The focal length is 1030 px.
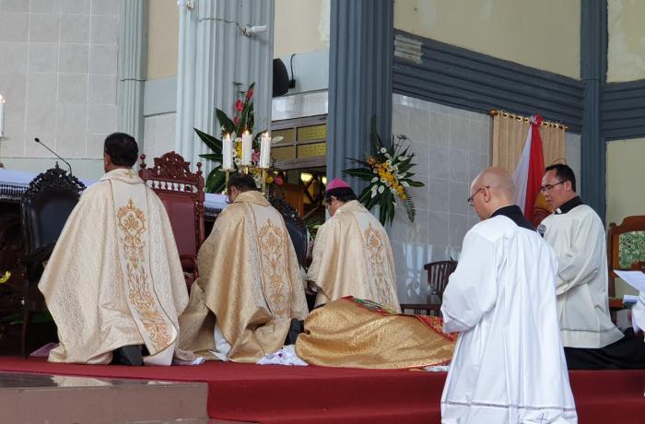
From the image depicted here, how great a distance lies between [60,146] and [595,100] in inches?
267

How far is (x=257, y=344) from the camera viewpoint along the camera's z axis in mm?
6488

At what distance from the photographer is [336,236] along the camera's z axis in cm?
795

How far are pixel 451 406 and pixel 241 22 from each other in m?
6.08

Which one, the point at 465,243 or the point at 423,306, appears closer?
the point at 465,243

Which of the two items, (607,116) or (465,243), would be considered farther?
(607,116)

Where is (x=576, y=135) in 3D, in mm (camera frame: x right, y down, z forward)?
(3256, -987, 13273)

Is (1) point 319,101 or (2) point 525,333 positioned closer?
(2) point 525,333

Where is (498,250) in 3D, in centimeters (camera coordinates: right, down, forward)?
(78, 17, 458)

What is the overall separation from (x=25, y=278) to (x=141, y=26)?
7.72 m

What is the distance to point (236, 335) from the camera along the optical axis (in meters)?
6.48

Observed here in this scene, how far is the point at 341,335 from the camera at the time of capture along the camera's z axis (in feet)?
20.6

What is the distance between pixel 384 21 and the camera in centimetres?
1115

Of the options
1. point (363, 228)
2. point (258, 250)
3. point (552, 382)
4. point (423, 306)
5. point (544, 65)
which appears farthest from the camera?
point (544, 65)

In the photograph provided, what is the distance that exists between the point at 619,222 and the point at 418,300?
333cm

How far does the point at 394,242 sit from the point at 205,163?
251 cm

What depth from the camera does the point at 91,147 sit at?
1274cm

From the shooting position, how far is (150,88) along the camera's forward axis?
1310cm

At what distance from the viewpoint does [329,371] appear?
5.54m

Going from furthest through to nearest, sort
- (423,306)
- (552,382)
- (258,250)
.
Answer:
1. (423,306)
2. (258,250)
3. (552,382)

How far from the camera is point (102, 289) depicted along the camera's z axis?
5.52m

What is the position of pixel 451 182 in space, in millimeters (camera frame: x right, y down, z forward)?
(1454, -339, 11703)

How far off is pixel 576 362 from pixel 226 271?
240cm
